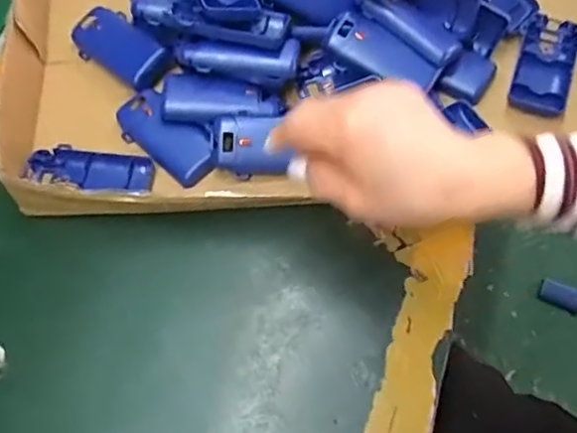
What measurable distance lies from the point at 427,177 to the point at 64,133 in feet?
1.010

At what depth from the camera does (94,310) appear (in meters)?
0.418

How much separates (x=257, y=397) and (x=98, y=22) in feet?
1.112

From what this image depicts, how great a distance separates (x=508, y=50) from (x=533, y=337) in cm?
81.5

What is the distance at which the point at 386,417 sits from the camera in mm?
375

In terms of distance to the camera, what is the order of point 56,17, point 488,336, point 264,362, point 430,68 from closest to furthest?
point 264,362 < point 430,68 < point 56,17 < point 488,336

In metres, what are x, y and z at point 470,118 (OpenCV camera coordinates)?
(0.145, -0.078, 0.463)

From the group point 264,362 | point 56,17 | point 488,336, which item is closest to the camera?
point 264,362

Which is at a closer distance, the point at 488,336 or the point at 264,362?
the point at 264,362

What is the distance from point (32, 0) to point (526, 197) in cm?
43.1

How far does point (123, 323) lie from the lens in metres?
0.414

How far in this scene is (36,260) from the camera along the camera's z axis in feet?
1.404

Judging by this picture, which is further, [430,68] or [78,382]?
[430,68]

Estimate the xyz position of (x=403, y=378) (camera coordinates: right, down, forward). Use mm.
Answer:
(77, 108, 386)

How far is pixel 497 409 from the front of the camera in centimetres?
50.6

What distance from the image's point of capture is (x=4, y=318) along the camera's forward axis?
412mm

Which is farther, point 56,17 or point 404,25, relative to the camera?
point 56,17

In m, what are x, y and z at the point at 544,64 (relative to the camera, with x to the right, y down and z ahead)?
(0.216, -0.129, 0.491)

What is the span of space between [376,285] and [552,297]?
0.906 metres

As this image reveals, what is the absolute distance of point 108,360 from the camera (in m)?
0.405

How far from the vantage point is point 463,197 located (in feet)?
0.952

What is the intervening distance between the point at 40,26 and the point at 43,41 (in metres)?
0.012

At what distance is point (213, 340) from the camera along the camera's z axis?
40.4 cm
